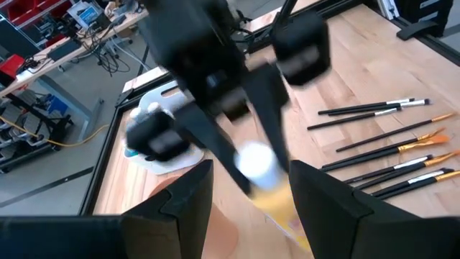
which direction in depth does the yellow bottle at x=256, y=161 travel to get to the thin paintbrush at x=440, y=118: farther from the camera or closer to it?
[1] closer
[2] farther
Answer:
[2] farther
Going by the image alone, is the thin paintbrush at x=440, y=118 on the right or the left of the yellow bottle at x=256, y=161?
[1] right
[2] left
Answer:
[1] right
If the robot picked up the yellow bottle at x=256, y=161 and carried it over to the thin paintbrush at x=440, y=118, would it move up or down in the image?
[1] up
[2] down
Answer:
[1] up
